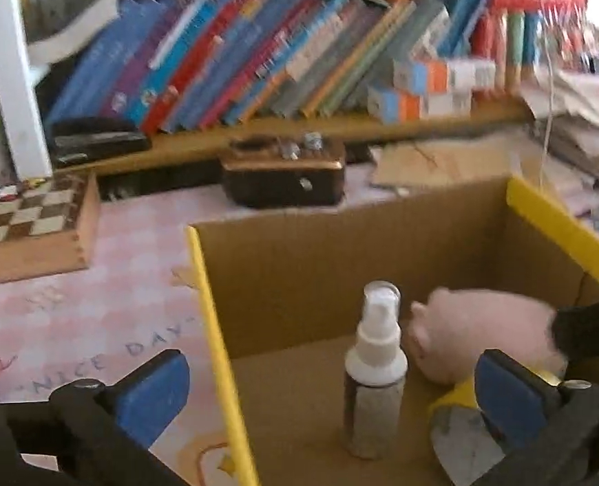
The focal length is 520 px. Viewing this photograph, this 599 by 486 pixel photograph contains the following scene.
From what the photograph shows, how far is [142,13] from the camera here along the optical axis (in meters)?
0.582

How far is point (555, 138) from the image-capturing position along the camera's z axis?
645 millimetres

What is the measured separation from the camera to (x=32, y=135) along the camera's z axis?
535 mm

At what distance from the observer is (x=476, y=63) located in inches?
26.45

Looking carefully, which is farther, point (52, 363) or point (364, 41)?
point (364, 41)

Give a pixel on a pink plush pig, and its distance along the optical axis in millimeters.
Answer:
(476, 331), 293 millimeters

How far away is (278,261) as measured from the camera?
33.7 centimetres

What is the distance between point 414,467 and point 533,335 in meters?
0.108

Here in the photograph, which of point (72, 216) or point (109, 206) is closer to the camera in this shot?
point (72, 216)

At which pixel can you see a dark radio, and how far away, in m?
(284,173), 0.542 m

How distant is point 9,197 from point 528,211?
0.523 m

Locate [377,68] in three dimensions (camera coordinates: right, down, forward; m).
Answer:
(0.109, -0.247, 0.692)

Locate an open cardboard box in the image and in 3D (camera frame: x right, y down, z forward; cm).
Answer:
(280,273), at (-1.3, 2.0, 34.2)

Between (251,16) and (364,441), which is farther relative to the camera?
(251,16)

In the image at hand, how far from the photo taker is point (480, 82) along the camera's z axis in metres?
0.686

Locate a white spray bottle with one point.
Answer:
[374, 376]

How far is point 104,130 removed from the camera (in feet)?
2.017

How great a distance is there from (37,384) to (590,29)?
35.44 inches

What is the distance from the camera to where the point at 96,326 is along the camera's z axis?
1.340 feet

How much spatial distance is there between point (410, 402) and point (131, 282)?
27.3 cm

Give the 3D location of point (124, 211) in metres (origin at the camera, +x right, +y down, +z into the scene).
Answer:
(-0.204, -0.036, 0.576)
